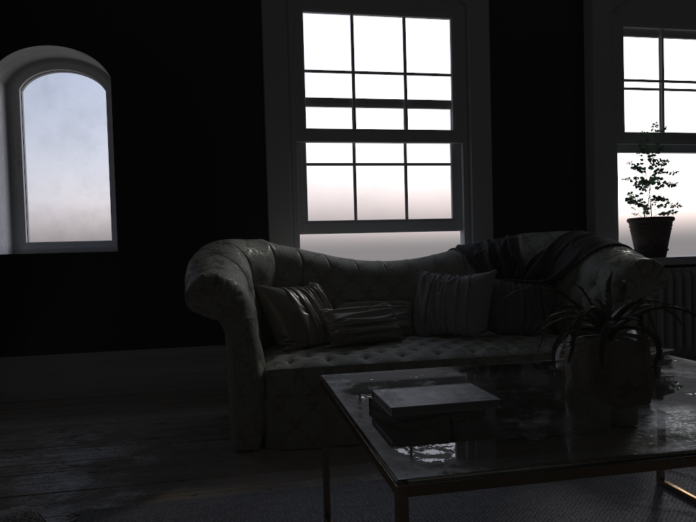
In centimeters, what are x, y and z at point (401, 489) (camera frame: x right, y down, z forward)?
(11, 43, 120)

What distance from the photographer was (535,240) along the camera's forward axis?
428cm

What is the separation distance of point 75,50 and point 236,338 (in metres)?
2.82

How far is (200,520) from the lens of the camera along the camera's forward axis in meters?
2.33

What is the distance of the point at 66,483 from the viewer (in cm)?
277

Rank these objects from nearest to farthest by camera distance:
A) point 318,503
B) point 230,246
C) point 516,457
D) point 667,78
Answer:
1. point 516,457
2. point 318,503
3. point 230,246
4. point 667,78

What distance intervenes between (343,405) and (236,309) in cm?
143

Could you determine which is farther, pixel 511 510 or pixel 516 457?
pixel 511 510

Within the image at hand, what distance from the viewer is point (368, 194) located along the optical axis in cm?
489

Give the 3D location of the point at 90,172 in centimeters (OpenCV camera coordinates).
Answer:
(-207, -81, 483)

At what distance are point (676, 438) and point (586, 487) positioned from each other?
1259 millimetres

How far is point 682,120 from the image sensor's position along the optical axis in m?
5.35

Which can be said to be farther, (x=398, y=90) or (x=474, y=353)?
(x=398, y=90)

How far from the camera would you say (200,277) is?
3.07 metres

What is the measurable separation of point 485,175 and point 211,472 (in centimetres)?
325

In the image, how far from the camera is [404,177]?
4.93 m

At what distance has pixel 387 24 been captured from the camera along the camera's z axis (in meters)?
4.82

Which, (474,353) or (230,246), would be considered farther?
(230,246)

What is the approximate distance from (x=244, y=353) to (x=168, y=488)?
0.75 meters

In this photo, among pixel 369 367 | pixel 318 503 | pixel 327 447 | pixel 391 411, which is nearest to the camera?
pixel 391 411

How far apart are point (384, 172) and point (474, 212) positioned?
0.81 meters

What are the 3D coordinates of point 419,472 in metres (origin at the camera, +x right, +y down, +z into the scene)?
(0.15, 0.41, 1.24)

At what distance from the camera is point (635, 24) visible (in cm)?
520
